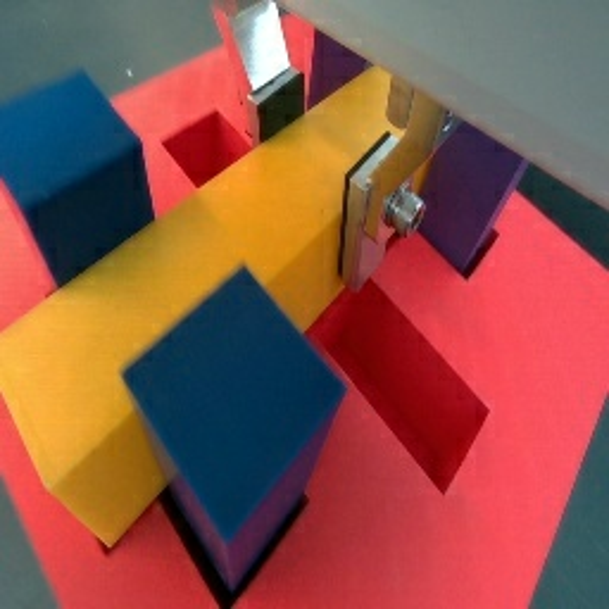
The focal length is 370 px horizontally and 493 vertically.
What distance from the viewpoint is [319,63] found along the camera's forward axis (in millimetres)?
179

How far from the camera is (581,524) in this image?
182 mm

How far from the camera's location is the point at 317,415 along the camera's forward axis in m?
0.07

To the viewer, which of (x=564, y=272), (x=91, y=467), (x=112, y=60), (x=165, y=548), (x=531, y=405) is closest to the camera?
(x=91, y=467)

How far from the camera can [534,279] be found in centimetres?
17.0

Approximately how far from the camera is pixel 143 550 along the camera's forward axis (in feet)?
0.34

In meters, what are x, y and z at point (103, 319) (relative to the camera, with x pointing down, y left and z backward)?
(0.003, 0.048, -0.090)

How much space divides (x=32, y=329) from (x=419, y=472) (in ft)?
0.39

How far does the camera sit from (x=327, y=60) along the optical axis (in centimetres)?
17.5

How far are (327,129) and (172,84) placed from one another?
104mm

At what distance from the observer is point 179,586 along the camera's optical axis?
102 millimetres

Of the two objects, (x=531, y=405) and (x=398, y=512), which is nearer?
(x=398, y=512)

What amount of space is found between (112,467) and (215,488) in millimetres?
38

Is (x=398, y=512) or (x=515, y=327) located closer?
(x=398, y=512)

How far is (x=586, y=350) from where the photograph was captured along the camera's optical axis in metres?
0.16

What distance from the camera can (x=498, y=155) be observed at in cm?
13.5

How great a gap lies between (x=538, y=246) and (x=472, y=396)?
78 mm

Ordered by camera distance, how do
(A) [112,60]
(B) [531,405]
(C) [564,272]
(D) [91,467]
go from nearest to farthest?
(D) [91,467] < (B) [531,405] < (C) [564,272] < (A) [112,60]

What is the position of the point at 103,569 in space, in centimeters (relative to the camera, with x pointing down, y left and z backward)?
(5.5, 5.4, -10.1)

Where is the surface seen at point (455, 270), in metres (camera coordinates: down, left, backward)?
(-0.012, -0.071, -0.167)

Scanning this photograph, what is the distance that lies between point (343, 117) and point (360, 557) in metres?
0.11

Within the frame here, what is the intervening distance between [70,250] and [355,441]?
0.10 metres

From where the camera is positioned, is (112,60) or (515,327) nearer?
(515,327)
